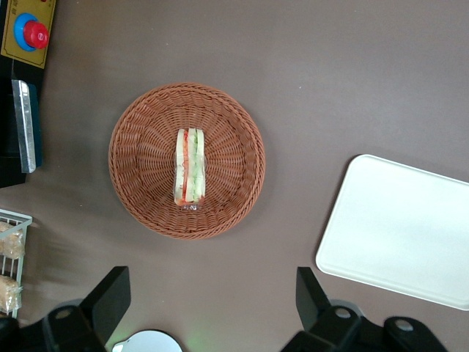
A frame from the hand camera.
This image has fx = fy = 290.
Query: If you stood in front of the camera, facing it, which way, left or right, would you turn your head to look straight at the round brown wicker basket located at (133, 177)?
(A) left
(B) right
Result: (B) right
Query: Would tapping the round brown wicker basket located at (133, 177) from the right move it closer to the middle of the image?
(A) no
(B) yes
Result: (A) no
